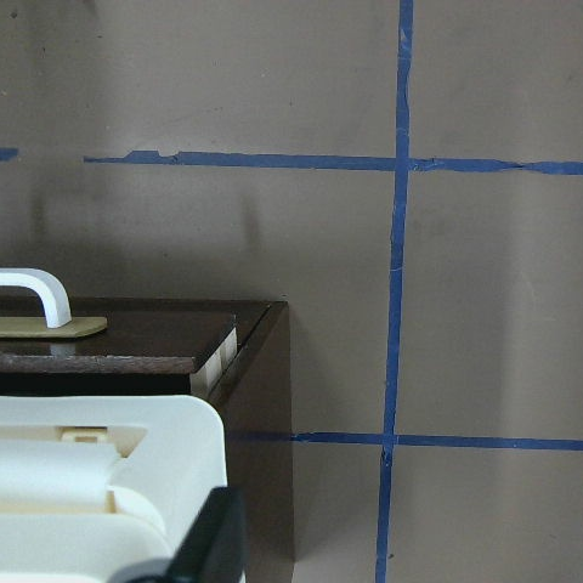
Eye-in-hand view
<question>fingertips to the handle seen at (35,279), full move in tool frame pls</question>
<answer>8.4 inches to the left, 1.7 inches up, 7.3 inches forward.</answer>
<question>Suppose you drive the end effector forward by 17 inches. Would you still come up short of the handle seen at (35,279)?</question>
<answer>No.</answer>
